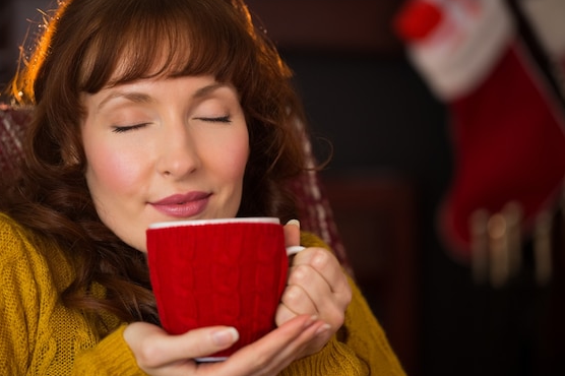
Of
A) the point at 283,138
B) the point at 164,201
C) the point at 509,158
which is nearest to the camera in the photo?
the point at 164,201

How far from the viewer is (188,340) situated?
855mm

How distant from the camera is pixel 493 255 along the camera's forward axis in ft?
10.4

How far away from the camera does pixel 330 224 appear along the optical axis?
58.4 inches

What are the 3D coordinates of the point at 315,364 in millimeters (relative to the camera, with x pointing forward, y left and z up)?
(1077, -36, -194)

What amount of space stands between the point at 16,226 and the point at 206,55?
11.3 inches

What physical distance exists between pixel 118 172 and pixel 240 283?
0.79 feet

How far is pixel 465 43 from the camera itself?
2947 mm

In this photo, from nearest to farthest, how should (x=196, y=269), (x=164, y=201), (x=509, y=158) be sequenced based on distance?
1. (x=196, y=269)
2. (x=164, y=201)
3. (x=509, y=158)

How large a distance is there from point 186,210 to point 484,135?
2160mm

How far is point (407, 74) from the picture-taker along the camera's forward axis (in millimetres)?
3245

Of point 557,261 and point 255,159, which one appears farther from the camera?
point 557,261

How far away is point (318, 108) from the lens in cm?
319

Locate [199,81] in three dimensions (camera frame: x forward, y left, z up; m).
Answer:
(1.06, 0.09, 0.11)

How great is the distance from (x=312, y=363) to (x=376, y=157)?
2.21 metres

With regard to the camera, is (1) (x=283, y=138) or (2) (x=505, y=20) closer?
(1) (x=283, y=138)

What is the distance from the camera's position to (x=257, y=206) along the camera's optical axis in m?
1.32

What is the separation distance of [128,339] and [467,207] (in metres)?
2.24

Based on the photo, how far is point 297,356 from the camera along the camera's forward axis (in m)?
0.93

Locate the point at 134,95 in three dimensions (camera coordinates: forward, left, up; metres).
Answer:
(1.03, 0.16, 0.10)

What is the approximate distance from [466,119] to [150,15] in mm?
2122

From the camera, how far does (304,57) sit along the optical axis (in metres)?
3.20

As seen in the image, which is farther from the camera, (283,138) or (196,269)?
(283,138)
